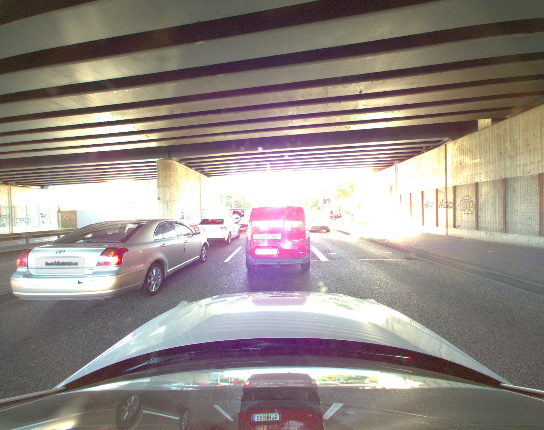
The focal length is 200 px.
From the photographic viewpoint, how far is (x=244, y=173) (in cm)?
1962

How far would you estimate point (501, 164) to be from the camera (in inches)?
302

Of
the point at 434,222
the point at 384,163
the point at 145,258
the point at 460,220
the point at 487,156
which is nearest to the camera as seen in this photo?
the point at 145,258

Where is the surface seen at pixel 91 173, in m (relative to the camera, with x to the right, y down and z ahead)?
(-16.02, -3.49, 17.67)

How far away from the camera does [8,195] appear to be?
1971 cm

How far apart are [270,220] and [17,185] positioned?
33.8m

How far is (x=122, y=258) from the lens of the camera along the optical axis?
10.6ft

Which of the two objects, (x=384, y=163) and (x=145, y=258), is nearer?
(x=145, y=258)

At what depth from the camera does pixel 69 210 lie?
2698 centimetres

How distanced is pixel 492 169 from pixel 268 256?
958 cm

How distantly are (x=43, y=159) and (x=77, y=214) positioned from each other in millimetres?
15940

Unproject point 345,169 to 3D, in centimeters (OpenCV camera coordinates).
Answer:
(623, -396, 1824)

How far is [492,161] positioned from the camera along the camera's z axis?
8.02m

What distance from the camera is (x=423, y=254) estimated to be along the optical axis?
682 centimetres

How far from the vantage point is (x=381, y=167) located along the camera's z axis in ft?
58.5

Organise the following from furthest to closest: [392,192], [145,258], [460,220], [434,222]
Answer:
[392,192]
[434,222]
[460,220]
[145,258]

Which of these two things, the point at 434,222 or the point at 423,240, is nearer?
the point at 423,240

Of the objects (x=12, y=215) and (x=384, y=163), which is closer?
(x=384, y=163)

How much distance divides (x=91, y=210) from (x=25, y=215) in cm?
809

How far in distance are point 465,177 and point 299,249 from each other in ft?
30.3

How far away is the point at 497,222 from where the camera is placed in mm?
7884

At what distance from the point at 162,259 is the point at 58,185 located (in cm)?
2949

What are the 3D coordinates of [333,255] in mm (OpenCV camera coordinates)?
(2050, 1466, 7280)
